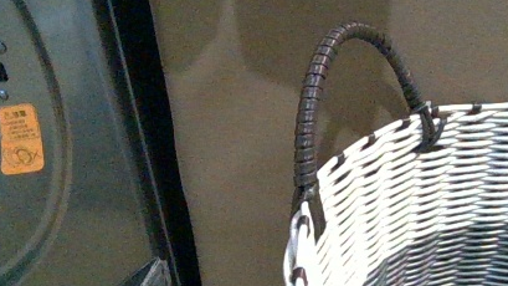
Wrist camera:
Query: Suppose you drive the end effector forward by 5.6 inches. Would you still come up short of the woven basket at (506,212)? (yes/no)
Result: yes
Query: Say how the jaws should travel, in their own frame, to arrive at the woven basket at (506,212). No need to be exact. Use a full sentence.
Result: The fingertips will meet the woven basket at (506,212) after a gripper-frame move of 16 centimeters right, 20 centimeters down and 28 centimeters forward.
